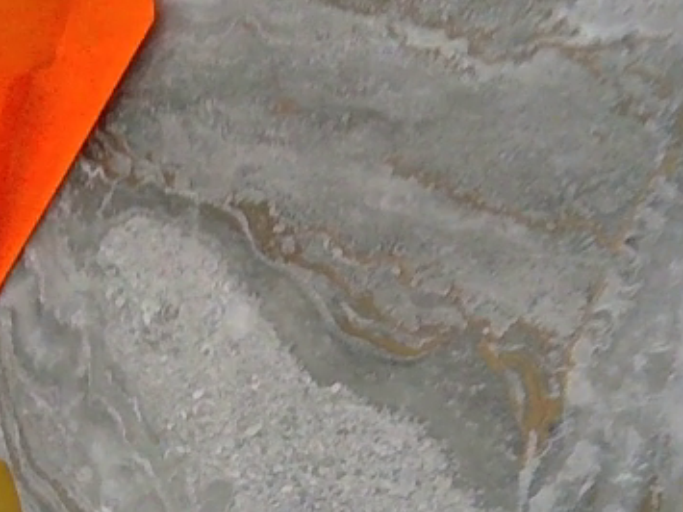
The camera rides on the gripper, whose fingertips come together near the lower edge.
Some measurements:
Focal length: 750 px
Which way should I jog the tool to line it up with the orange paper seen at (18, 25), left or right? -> left
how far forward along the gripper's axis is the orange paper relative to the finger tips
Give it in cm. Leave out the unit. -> 22.0
